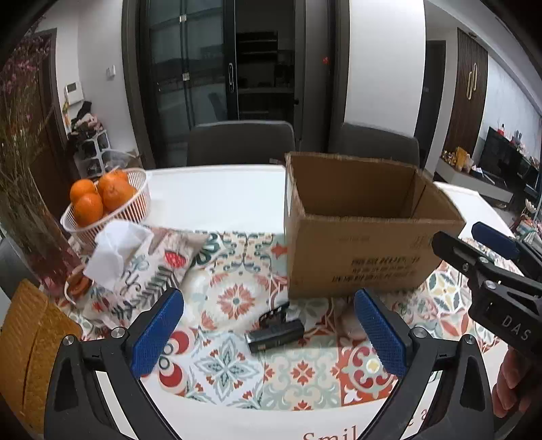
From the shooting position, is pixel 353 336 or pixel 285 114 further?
pixel 285 114

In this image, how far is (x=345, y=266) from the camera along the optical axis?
22.5 cm

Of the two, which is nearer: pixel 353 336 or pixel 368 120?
pixel 353 336

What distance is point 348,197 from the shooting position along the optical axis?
329 mm

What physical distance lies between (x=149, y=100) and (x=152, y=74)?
0.21 m

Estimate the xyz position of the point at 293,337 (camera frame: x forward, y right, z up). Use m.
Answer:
(0.226, 0.030, -0.129)

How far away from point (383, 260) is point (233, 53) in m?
1.47

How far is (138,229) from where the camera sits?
261mm

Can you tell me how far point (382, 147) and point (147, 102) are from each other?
5.345 feet

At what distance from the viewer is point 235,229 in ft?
1.29

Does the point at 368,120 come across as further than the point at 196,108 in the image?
No

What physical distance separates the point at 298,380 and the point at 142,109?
1825mm

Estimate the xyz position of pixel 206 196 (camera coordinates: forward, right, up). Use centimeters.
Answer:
(48.6, -15.0, 8.3)

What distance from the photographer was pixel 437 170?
1.96m

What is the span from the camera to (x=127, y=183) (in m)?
0.35

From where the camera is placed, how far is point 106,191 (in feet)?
1.04

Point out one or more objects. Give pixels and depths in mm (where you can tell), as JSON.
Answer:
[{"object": "patterned tissue pouch", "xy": [141, 267], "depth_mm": 243}, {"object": "open cardboard box", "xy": [358, 250], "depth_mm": 206}, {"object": "yellow padded envelope", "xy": [30, 341]}]

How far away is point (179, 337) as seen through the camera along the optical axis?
9.21 inches
